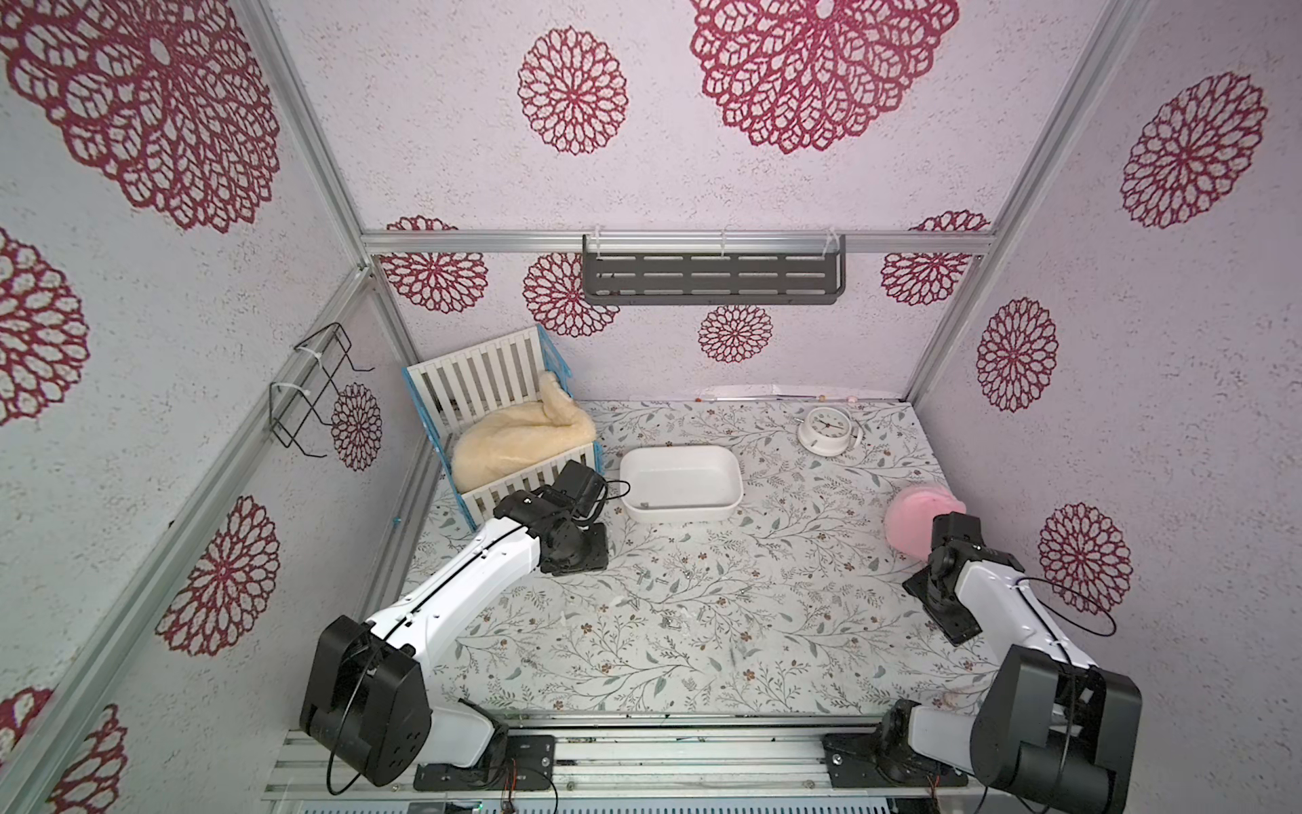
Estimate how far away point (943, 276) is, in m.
1.037
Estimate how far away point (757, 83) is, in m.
0.781
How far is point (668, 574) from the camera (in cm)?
95.5
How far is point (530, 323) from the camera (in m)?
1.103
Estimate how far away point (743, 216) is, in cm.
94.0
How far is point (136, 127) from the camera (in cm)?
55.1
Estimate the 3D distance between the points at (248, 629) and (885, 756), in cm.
90.4
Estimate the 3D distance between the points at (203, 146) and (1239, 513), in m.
1.323
